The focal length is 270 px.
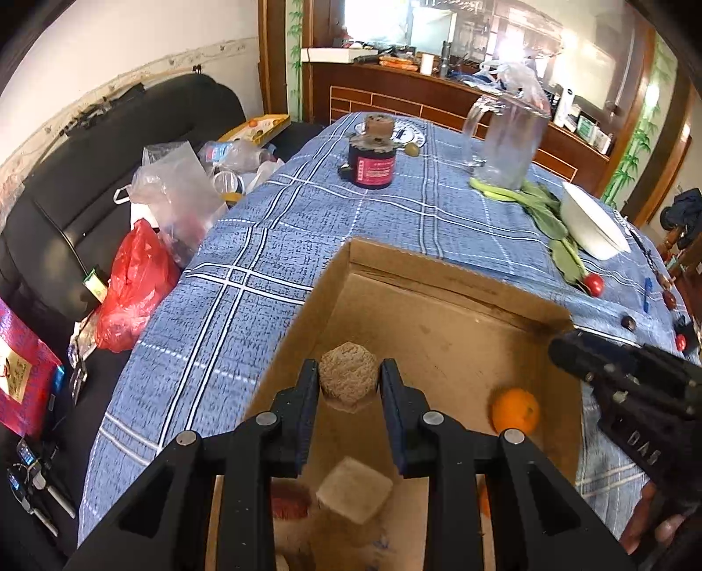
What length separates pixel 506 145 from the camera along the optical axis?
0.280m

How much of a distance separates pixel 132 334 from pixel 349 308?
1.639ft

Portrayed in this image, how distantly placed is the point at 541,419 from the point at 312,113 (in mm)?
1270

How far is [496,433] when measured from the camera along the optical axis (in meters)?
0.152

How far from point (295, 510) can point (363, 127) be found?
51.6 cm

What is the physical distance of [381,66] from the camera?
2.210 ft

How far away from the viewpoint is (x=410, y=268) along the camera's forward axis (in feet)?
0.658

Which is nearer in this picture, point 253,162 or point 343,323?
point 343,323

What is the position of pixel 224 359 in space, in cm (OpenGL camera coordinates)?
(-8.9, -4.5, -17.4)

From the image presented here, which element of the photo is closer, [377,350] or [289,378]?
[289,378]

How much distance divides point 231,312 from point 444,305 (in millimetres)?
171

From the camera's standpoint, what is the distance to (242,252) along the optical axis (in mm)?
225

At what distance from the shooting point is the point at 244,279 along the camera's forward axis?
20.9 centimetres

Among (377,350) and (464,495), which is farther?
(377,350)

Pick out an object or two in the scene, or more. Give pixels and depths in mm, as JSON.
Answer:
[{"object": "shallow cardboard tray", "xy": [443, 272], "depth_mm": 194}, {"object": "orange", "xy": [514, 410], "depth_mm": 137}, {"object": "pale cube", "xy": [354, 489], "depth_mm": 124}, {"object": "blue checked cloth", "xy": [307, 211], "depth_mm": 259}]

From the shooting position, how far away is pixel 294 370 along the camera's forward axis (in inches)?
6.38

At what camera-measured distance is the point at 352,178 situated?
0.305m

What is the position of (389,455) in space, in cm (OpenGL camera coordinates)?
(2.5, -9.9, -14.5)
